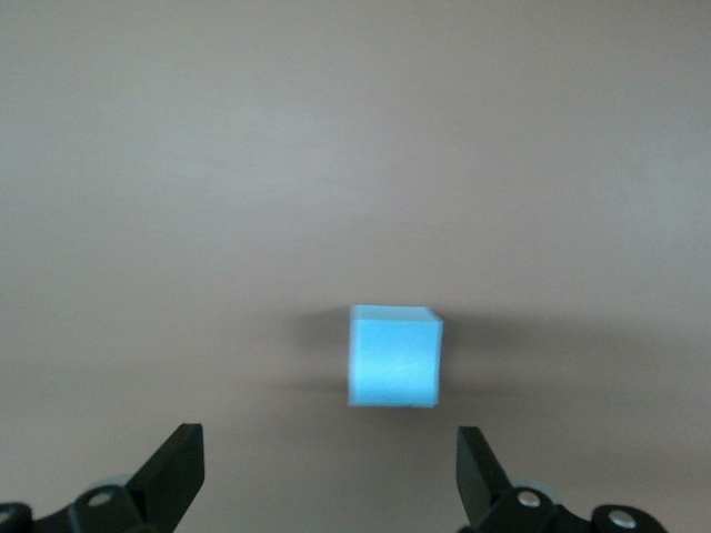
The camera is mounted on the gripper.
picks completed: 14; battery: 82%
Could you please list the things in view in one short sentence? A light blue block and two black gripper fingers are in view on a plain greyish surface.
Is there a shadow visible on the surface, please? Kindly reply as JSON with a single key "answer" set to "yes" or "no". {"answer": "yes"}
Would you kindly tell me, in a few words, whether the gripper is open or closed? Open, with fingers apart
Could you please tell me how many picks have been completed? 14 picks have been completed.
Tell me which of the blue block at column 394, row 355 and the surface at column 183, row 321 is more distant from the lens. The surface at column 183, row 321.
